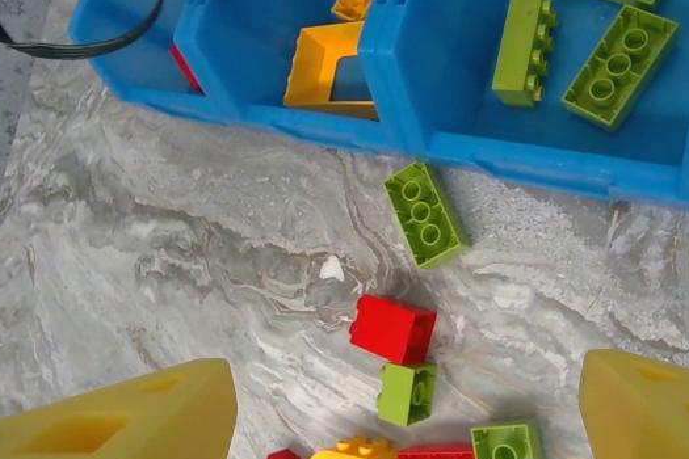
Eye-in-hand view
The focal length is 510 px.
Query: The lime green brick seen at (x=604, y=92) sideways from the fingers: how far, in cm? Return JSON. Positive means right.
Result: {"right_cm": 11.4}
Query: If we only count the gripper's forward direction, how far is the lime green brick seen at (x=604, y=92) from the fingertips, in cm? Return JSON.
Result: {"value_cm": 21.2}
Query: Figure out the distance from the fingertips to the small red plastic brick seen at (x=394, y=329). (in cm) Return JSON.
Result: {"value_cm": 21.4}
